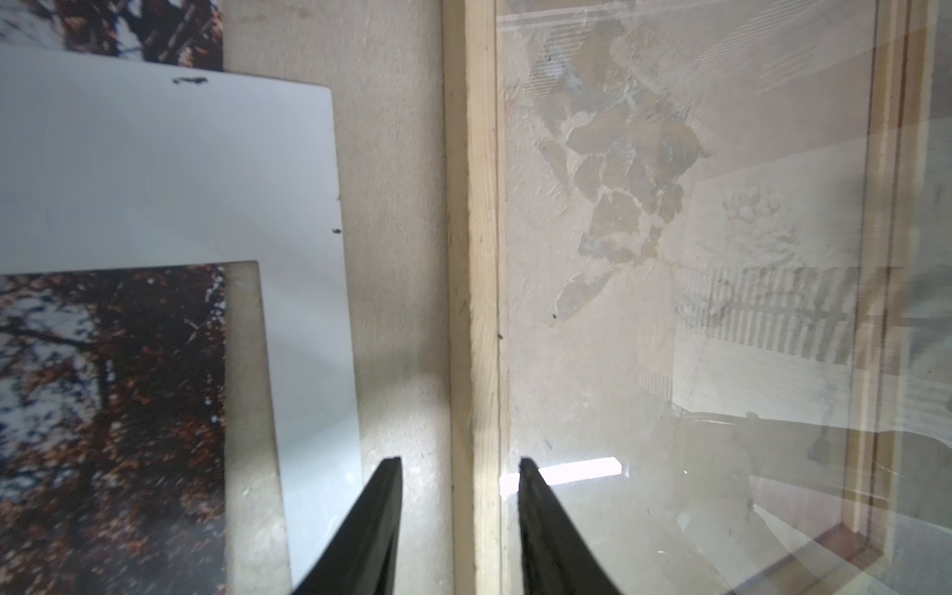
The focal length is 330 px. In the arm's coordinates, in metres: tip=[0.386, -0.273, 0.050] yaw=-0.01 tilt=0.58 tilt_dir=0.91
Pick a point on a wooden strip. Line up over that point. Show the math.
Wooden strip: at (484, 513)
Spot straight below the gripper: (426, 434)
Error right in the image ~ 0.015 m
Error up in the image ~ -0.020 m
Image right, in the arm's axes = (cos(yaw), sin(yaw)) = (cos(-0.01), sin(-0.01)) = (1.000, -0.010)
Image up, in the arm's axes = (-sin(yaw), cos(yaw)) = (0.010, 1.000)
Move = error right * image right + error up * image up = 0.015 * (1.000, -0.010) + (-0.020) * (0.010, 1.000) = (0.015, -0.020) m
Target = tip + move = (0.386, -0.273) + (0.015, -0.020) = (0.401, -0.293) m
Length of the move = sqrt(0.015**2 + (-0.020)**2) = 0.025 m
Lined up to begin with (within 0.02 m)? 0.025 >= 0.02, so no
